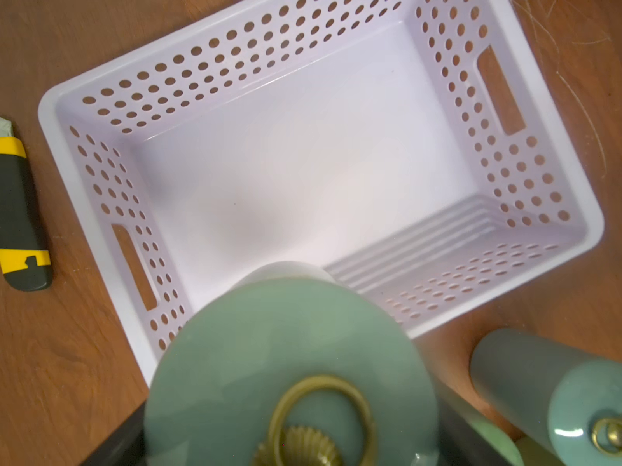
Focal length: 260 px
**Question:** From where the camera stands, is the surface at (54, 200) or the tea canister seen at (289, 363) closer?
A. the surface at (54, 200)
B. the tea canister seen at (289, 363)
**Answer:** B. the tea canister seen at (289, 363)

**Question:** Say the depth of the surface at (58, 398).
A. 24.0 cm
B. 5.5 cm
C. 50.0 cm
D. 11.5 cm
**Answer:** A. 24.0 cm

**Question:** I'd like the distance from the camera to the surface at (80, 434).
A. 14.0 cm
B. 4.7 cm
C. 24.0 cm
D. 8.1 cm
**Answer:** C. 24.0 cm

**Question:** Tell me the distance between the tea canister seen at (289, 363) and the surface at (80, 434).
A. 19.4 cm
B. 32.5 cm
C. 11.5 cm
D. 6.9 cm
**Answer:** B. 32.5 cm

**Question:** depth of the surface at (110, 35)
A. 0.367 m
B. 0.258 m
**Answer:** B. 0.258 m

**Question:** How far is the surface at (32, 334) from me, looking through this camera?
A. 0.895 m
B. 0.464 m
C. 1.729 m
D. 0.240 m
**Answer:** D. 0.240 m

